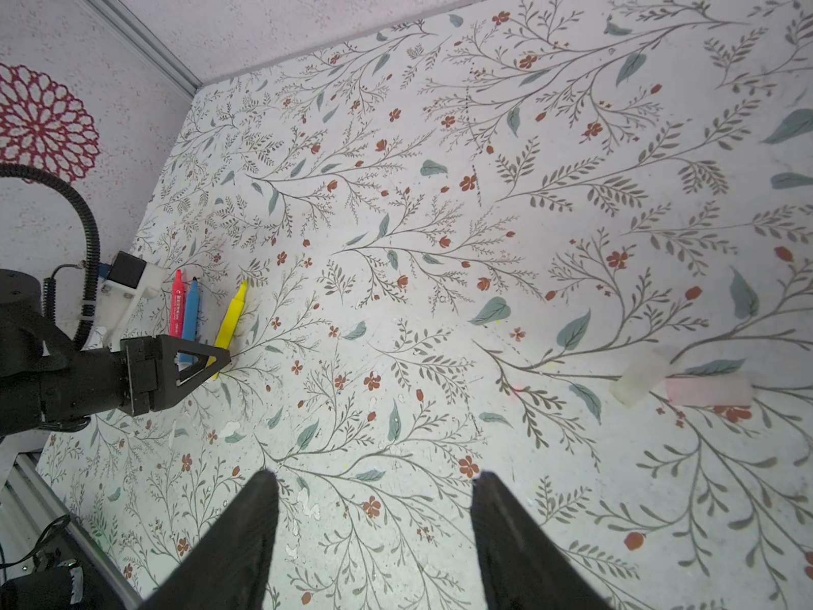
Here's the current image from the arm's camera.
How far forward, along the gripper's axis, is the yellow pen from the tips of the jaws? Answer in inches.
about 12.3 inches

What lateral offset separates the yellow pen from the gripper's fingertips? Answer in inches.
left: 6.7 inches

